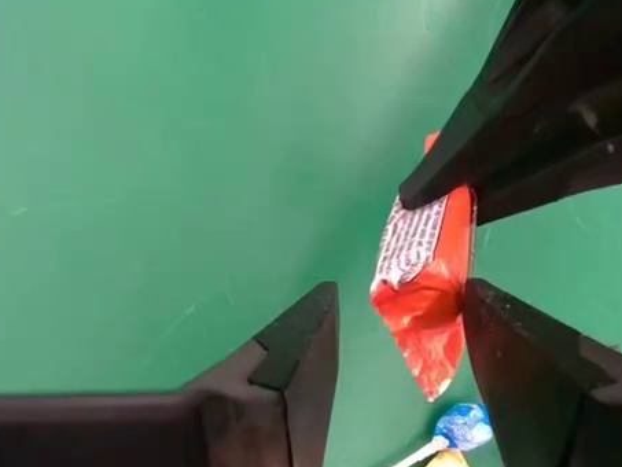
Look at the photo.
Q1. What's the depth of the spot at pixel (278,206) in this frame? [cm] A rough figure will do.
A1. approx. 21 cm

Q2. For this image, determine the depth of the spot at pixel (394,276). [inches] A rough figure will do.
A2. approx. 4 in

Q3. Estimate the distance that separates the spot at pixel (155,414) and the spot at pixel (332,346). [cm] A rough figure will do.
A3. approx. 6 cm

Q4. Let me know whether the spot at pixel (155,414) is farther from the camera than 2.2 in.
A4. no

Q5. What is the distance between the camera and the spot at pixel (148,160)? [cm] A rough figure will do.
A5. approx. 21 cm

